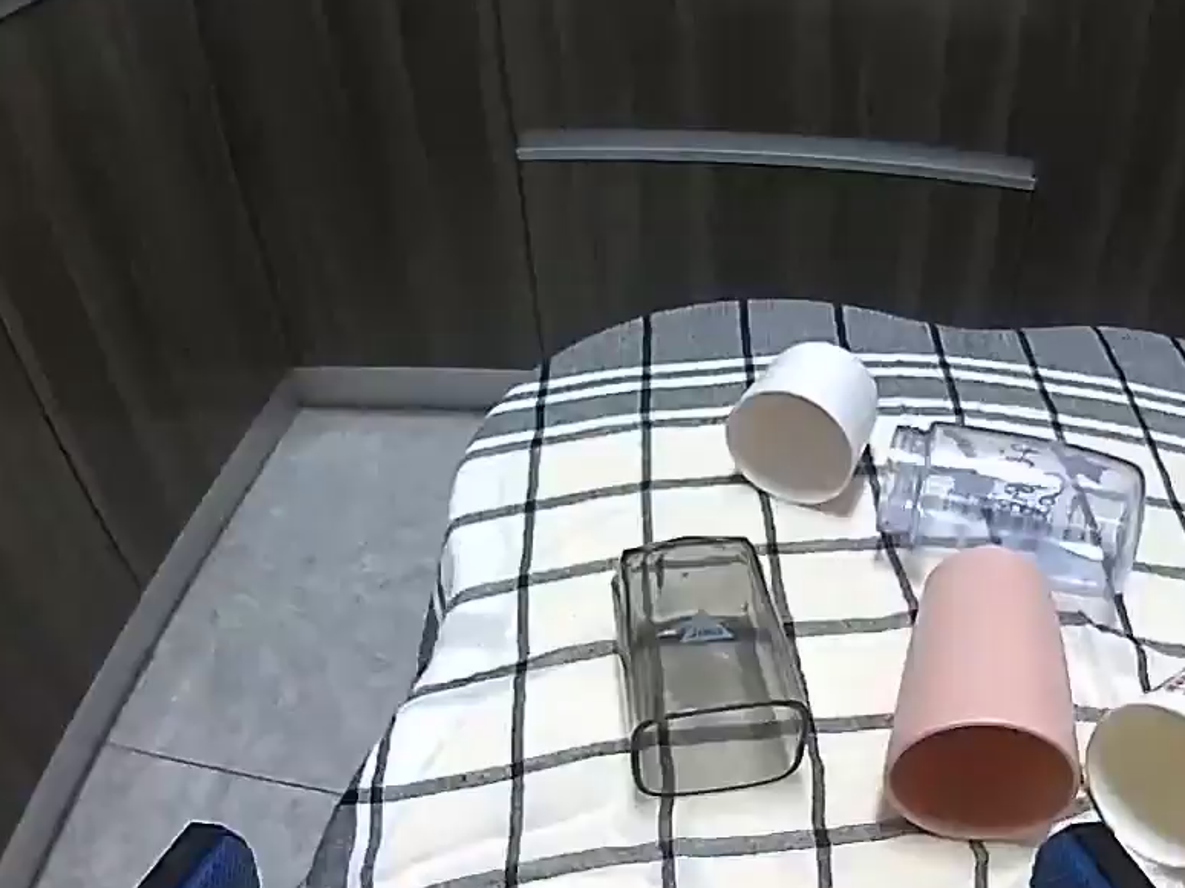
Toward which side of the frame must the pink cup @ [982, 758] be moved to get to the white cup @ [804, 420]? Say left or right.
left

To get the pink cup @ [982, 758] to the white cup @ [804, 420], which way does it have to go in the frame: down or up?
up

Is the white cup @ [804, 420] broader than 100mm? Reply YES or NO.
NO

